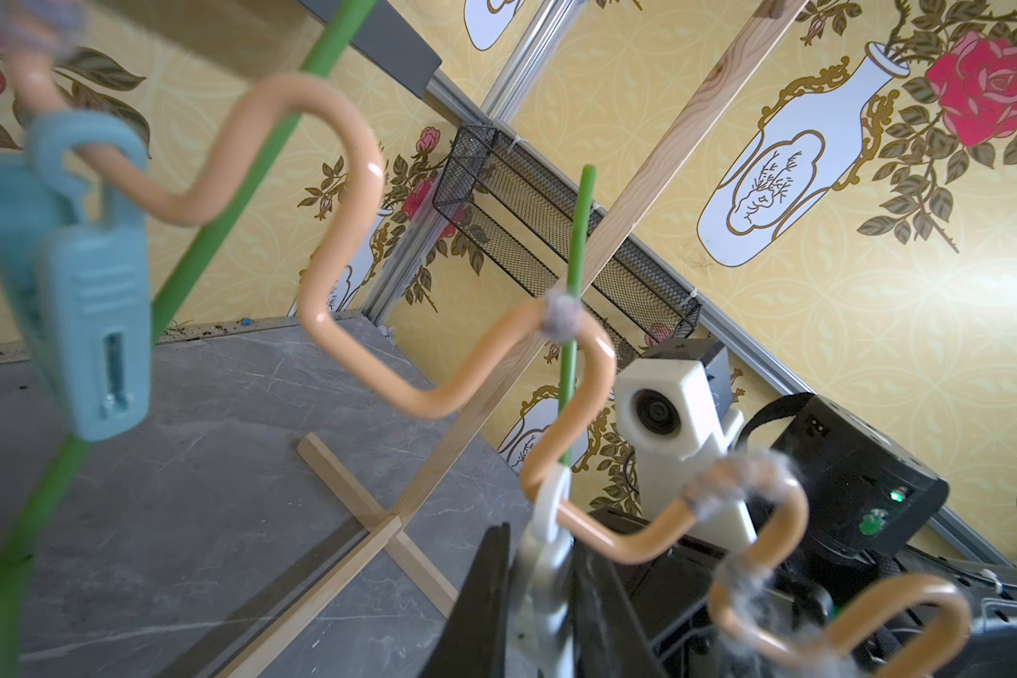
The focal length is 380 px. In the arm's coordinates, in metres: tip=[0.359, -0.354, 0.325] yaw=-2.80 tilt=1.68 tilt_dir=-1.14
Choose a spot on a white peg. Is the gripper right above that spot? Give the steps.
White peg: at (542, 601)
Spot straight below the gripper: (534, 549)
Offset right in the picture ≈ -0.002 m
Offset up in the picture ≈ -0.016 m
Picture right, in the arm's axes = (cos(yaw), sin(yaw)) = (cos(-2.80), sin(-2.80)) = (-0.942, -0.335)
Picture up, in the arm's axes = (-sin(yaw), cos(yaw)) = (0.335, -0.942)
Move = offset right × picture right + offset up × picture up = -0.002 × (-0.942, -0.335) + (-0.016) × (0.335, -0.942) = (-0.003, 0.016) m
New position = tip + move = (0.359, -0.354) + (-0.003, 0.016) = (0.356, -0.338) m
Distance to move = √((-0.003)² + 0.016²) = 0.016 m
Lined up (within 0.02 m)? 0.016 < 0.02, so yes
